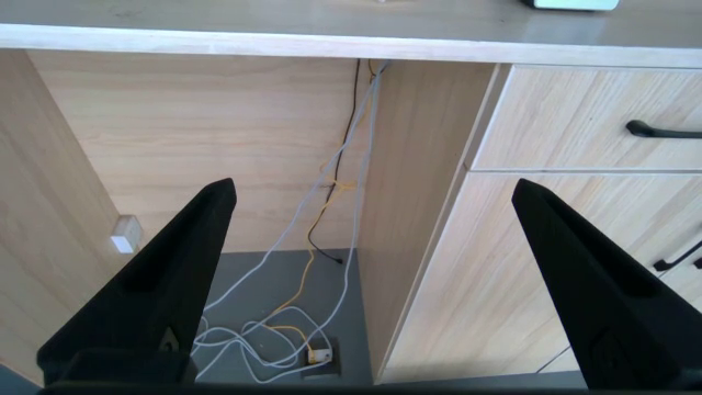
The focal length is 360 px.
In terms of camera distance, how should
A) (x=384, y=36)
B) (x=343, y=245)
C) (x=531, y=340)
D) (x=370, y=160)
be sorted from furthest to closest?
(x=343, y=245)
(x=370, y=160)
(x=531, y=340)
(x=384, y=36)

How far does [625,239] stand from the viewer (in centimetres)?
57.7

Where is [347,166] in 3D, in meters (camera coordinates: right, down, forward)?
(-0.020, -0.122, 1.028)

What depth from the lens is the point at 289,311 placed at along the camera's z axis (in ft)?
3.762

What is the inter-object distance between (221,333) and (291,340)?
212 millimetres

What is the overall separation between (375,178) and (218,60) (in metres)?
0.446

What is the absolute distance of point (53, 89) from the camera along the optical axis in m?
0.806

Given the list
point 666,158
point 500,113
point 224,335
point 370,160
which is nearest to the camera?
point 500,113

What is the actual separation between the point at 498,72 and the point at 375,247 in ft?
2.085

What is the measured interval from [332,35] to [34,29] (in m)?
0.234

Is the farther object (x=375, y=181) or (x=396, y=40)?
(x=375, y=181)

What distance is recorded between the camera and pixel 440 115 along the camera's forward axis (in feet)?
1.647

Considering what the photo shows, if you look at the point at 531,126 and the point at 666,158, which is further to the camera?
the point at 666,158

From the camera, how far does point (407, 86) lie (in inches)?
25.44

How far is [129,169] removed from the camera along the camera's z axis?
98.2 cm

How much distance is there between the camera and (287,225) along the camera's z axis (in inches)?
47.06

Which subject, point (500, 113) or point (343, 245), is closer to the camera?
point (500, 113)

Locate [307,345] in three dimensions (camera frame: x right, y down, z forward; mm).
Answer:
(-137, 394, 1074)

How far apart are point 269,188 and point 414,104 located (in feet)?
1.932

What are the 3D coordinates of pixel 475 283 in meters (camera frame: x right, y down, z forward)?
(0.207, 0.126, 0.630)

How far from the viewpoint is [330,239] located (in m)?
1.265

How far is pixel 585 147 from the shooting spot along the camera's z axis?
428mm

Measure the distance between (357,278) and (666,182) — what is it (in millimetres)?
881
